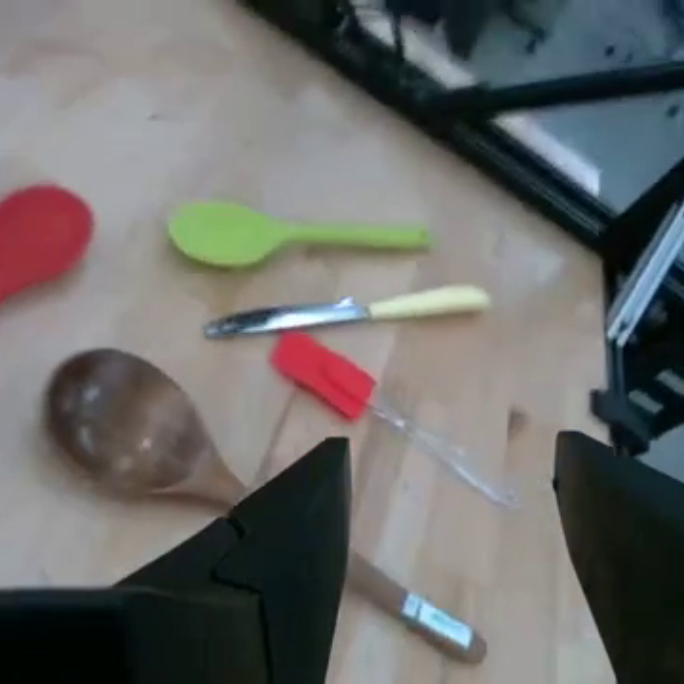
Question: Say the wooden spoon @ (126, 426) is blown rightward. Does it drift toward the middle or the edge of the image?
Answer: the middle

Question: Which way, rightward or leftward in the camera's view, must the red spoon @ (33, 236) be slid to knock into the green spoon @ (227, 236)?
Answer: rightward

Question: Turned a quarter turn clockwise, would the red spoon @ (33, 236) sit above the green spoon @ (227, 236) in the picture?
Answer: yes

